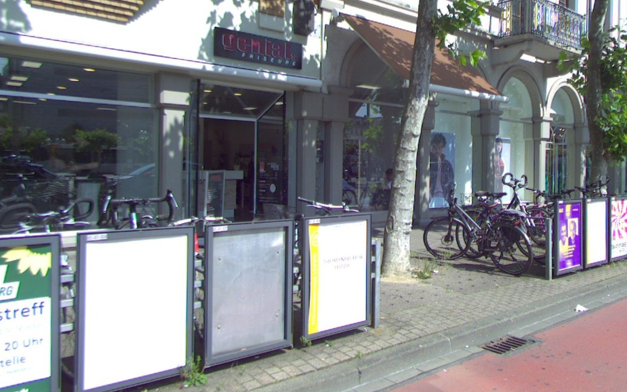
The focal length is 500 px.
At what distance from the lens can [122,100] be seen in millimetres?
8979

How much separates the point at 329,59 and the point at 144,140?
3.59m

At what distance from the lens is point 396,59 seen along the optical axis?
8.17 metres

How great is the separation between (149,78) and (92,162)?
6.64 feet

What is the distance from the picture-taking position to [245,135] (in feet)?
60.2

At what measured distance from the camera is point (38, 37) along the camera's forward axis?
6.69 m

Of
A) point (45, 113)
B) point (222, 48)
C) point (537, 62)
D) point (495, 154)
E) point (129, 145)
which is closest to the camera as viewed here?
point (222, 48)

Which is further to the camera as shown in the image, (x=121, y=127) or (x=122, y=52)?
(x=121, y=127)

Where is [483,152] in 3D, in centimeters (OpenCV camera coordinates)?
(439, -107, 1240)

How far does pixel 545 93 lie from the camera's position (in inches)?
537

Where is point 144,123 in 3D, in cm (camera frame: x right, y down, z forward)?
(-292, -124, 906)

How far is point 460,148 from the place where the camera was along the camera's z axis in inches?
516

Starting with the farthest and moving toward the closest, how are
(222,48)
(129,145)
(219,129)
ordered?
(219,129)
(129,145)
(222,48)

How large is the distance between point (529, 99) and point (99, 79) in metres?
11.2

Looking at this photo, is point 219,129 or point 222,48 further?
point 219,129

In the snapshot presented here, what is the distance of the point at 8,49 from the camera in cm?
669

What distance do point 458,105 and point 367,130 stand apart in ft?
9.15

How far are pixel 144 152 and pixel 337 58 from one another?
12.7ft

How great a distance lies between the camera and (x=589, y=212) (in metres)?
6.43

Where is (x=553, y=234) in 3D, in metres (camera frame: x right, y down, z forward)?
(3.03, 0.47, 6.02)

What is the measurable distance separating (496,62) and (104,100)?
9124mm

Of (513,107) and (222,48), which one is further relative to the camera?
(513,107)

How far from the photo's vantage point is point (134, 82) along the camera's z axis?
8.96m
